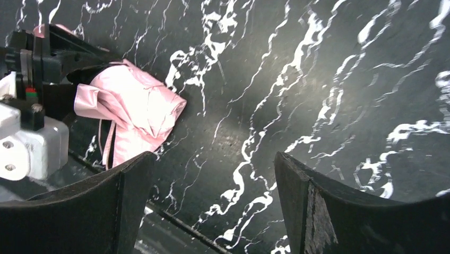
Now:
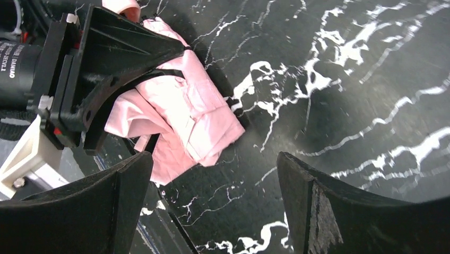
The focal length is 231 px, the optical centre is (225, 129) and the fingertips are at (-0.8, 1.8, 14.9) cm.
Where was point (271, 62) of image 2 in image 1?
[183, 49]
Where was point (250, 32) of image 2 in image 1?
[159, 36]
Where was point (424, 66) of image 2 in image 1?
[270, 12]
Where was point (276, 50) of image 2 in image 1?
[182, 40]
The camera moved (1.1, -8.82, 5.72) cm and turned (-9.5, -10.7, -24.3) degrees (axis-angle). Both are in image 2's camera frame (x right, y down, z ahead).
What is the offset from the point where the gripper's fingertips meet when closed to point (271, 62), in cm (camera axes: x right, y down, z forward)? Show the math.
Same point in image 1: (183, 49)
Lens distortion: small
Without the rotation = (183, 49) rotated by (9.5, 10.7, 24.3) degrees = (272, 2)
Disparity in y = 2 - 62 = -60 px
Pixels from centre = 2 - 129 = -127 px
Depth = (focal length * move down - pixels from centre * move ahead) / disparity = (231 * (-8.82) - (-127) * 5.72) / (-60) = (-2037.42 - (-726.44)) / (-60) = -1310.98 / (-60) = 21.8 cm
Right of the camera = (x - centre x) * depth / focal length = (271 - 225) * 21.8 / 231 = 4.3 cm
Down from the camera = (y - centre y) * depth / focal length = (62 - 129) * 21.8 / 231 = -6.3 cm
Offset = (right, down, depth) - fingertips = (4.3, -6.3, 21.8) - (-0.8, 1.8, 14.9) = (5.1, -8.1, 6.9) cm
Between the fingers? no
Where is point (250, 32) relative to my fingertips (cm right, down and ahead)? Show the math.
Same point in image 1: (159, 36)
Lens distortion: small
Without the rotation = (159, 36) rotated by (9.5, 10.7, 24.3) degrees = (254, -21)
Disparity in y = -21 - 32 = -53 px
Pixels from centre = -21 - 129 = -150 px
Depth = (focal length * move down - pixels from centre * move ahead) / disparity = (231 * (-8.82) - (-150) * 5.72) / (-53) = (-2037.42 - (-858)) / (-53) = -1179.42 / (-53) = 22.3 cm
Right of the camera = (x - centre x) * depth / focal length = (250 - 225) * 22.3 / 231 = 2.4 cm
Down from the camera = (y - centre y) * depth / focal length = (32 - 129) * 22.3 / 231 = -9.4 cm
Offset = (right, down, depth) - fingertips = (2.4, -9.4, 22.3) - (-0.8, 1.8, 14.9) = (3.2, -11.2, 7.4) cm
Between the fingers? no
